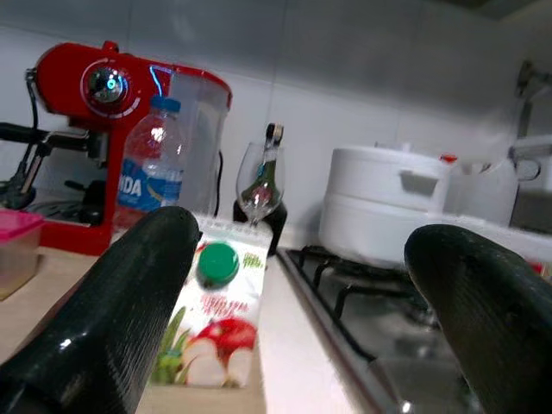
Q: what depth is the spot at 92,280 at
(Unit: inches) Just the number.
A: 2.4
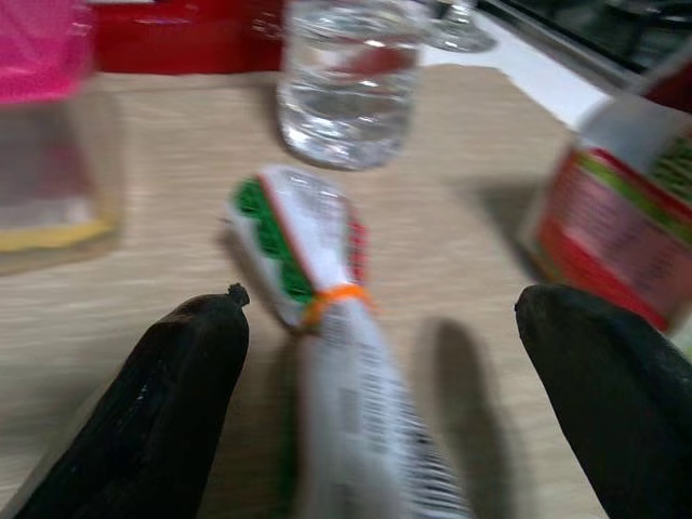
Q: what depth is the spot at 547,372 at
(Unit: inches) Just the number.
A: 3.6
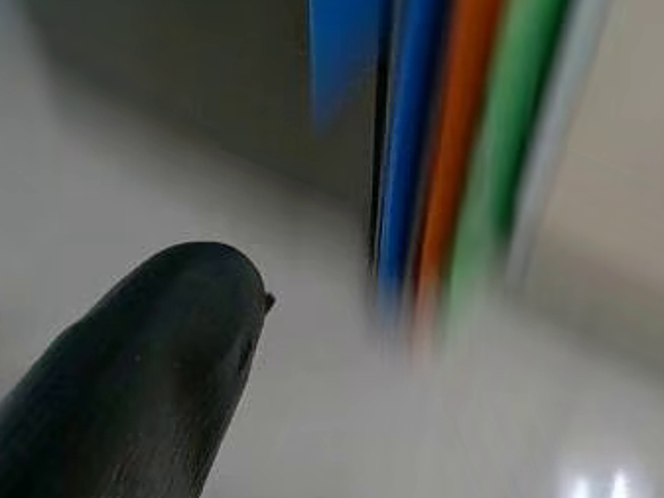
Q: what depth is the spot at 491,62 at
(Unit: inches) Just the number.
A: 22.8
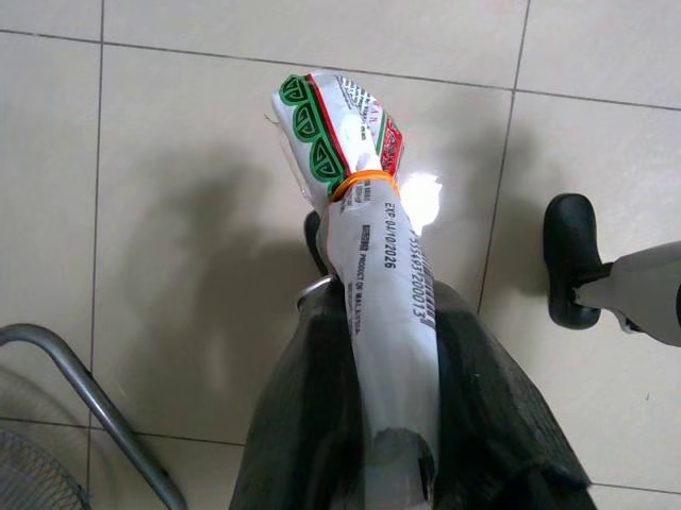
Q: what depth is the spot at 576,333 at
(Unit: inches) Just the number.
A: 25.3
